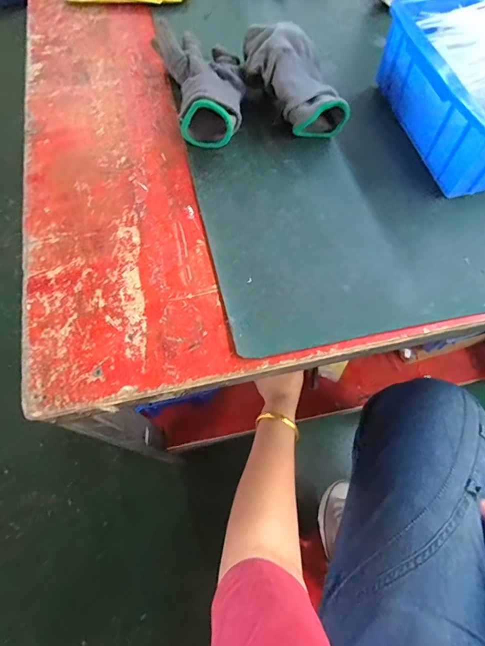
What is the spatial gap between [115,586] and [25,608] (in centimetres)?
21.3

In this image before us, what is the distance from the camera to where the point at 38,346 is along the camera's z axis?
326mm

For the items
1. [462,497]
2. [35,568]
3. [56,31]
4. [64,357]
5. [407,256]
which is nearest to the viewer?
[64,357]

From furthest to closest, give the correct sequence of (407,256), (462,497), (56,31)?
1. (56,31)
2. (462,497)
3. (407,256)

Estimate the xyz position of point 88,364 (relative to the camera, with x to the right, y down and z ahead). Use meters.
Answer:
(-0.132, 0.036, 0.318)

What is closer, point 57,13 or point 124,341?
point 124,341

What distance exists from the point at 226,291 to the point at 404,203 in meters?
0.21

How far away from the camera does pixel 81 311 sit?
33.9 cm

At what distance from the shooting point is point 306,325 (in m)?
0.33

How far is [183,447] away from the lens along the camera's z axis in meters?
0.67

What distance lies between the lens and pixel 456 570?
1.215ft

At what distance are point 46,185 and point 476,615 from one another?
0.62m

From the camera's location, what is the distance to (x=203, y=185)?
395 mm

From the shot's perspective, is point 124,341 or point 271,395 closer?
point 124,341

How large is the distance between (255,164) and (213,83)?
0.297 feet

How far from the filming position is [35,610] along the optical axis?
0.88 meters

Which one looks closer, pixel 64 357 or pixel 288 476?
pixel 64 357

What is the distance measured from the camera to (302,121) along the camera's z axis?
38.6 centimetres

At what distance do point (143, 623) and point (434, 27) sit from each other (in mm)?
1211

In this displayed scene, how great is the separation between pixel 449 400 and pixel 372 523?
0.567 ft

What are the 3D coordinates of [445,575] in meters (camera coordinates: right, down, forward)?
(0.200, 0.249, 0.367)

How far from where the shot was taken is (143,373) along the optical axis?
31.5 centimetres

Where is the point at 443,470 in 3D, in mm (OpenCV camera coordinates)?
(217, 160, 402)
